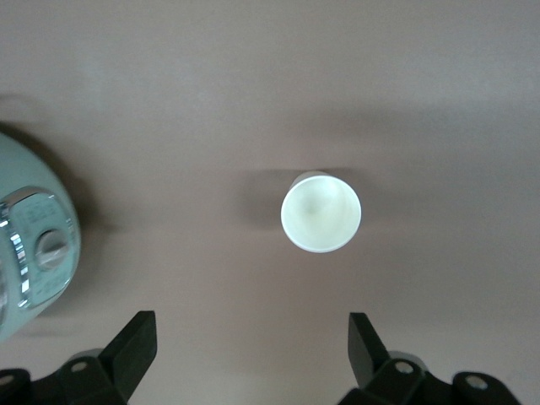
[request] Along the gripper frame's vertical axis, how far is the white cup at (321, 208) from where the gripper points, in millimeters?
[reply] Up 39 millimeters
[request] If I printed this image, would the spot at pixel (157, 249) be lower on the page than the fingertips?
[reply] No
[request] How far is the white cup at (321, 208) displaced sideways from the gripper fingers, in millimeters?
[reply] Right 69 millimeters
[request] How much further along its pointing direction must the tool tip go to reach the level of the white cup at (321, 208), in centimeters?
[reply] Approx. 23.4 centimeters
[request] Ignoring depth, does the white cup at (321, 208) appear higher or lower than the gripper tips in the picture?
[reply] Higher
